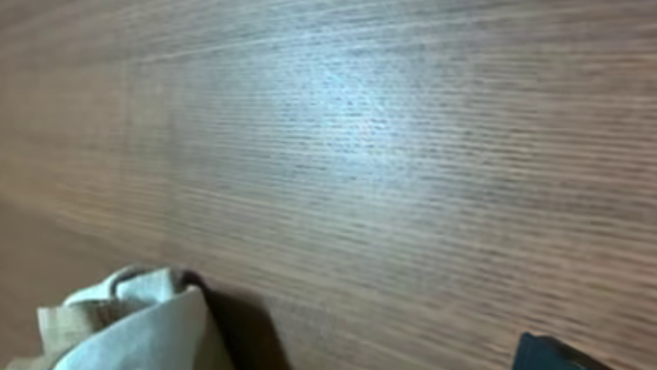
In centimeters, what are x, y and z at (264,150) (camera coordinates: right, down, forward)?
(-2.8, -1.5, 22.9)

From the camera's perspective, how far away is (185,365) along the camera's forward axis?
216 millimetres

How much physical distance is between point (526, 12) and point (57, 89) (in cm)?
28.4

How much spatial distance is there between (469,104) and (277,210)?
0.291 feet

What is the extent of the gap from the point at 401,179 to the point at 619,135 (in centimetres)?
6.6

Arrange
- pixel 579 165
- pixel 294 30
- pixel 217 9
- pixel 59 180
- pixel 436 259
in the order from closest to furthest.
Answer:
pixel 579 165 < pixel 436 259 < pixel 294 30 < pixel 217 9 < pixel 59 180

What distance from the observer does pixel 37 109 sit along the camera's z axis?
0.34 meters

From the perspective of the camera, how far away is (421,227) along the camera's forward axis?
0.621 ft

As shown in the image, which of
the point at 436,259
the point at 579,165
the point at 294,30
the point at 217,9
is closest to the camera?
the point at 579,165

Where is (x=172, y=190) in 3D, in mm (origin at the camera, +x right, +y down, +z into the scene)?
(-78, 3, 263)

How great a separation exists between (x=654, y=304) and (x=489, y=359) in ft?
0.16

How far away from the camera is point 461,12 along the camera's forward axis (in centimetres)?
18.0

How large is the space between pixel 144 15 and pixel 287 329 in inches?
6.99

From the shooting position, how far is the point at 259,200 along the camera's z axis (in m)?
0.23

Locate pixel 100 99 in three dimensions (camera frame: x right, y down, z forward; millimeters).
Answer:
(-132, -50, 299)

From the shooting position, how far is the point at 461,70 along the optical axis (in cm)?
18.0

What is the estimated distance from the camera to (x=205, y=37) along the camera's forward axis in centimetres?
24.8

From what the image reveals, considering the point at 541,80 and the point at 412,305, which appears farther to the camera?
the point at 412,305

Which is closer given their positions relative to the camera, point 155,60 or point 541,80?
point 541,80

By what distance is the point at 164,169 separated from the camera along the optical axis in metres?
0.27

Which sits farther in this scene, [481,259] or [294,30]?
[294,30]

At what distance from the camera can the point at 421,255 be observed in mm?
190

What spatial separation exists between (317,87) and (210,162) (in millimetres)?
67
